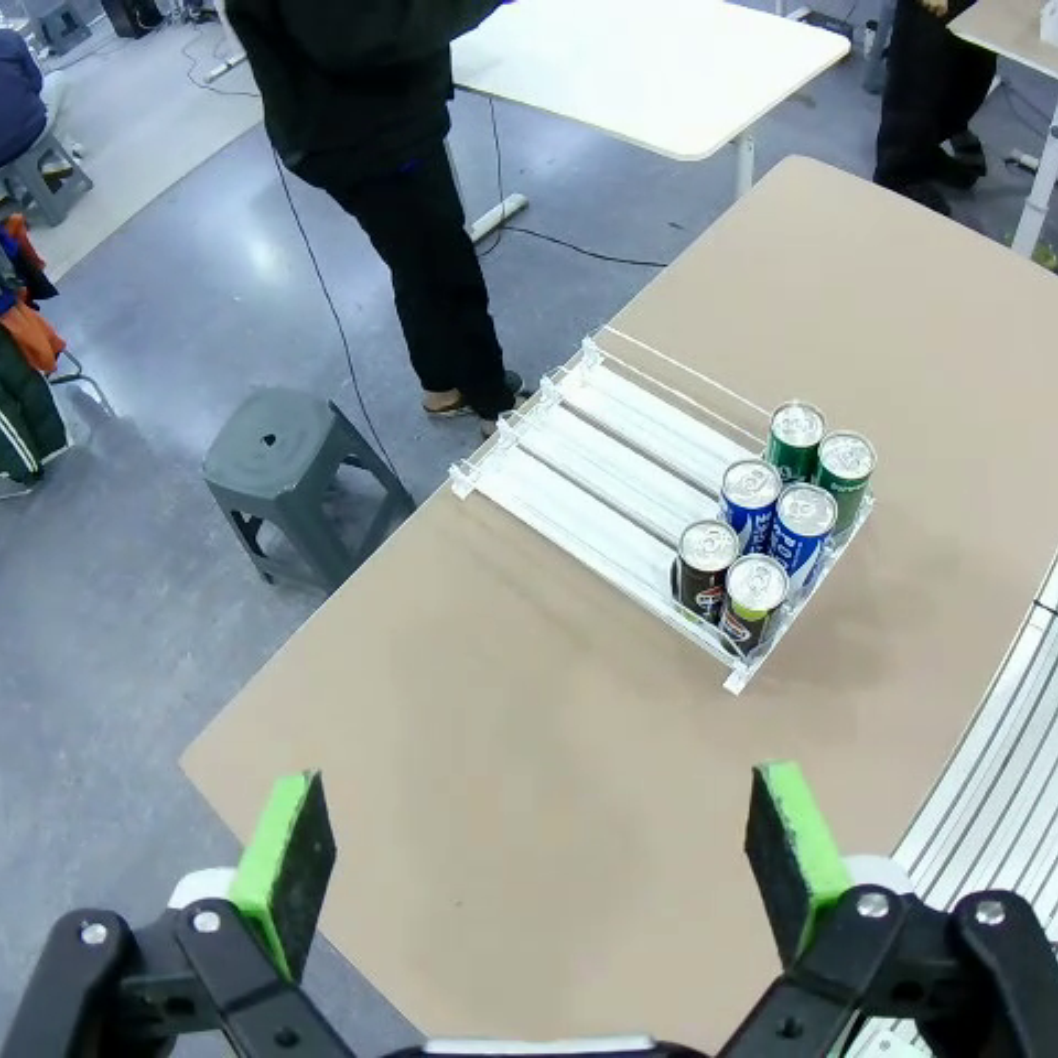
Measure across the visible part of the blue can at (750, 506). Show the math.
True size ≈ 4.7 cm
Edges: (721, 501), (775, 511)
Apparent size = sqrt((775 - 721)^2 + (511 - 501)^2) = 55 px
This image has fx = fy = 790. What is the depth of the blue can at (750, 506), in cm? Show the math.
Distance = focal length * true size / apparent size = 790 * 4.7 / 55 = 67.5 cm
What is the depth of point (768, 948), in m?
0.598
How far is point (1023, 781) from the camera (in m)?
0.741
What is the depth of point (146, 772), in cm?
167.0
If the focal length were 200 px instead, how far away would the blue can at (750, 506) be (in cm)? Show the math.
Distance = focal length * true size / apparent size = 200 * 4.7 / 55 = 17.1 cm
